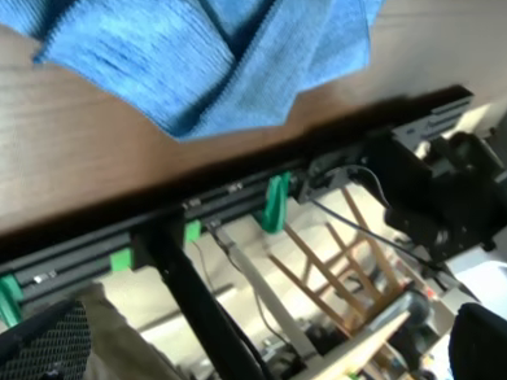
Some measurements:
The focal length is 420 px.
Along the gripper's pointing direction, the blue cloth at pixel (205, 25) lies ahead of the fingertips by 17 centimetres.
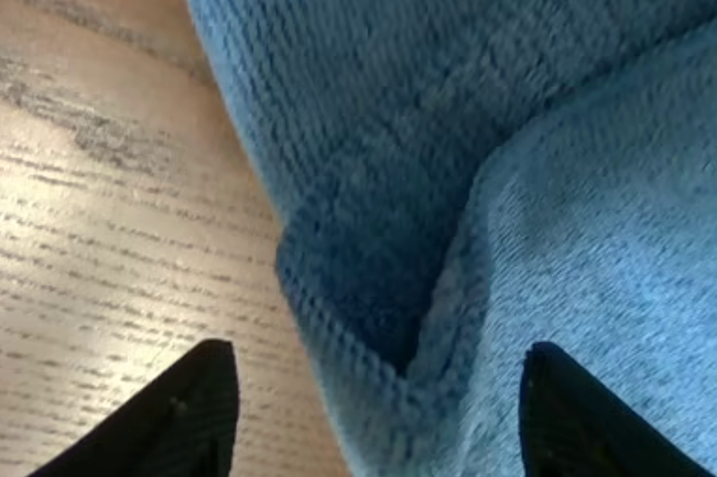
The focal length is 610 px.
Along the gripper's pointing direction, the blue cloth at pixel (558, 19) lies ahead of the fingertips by 4 centimetres.
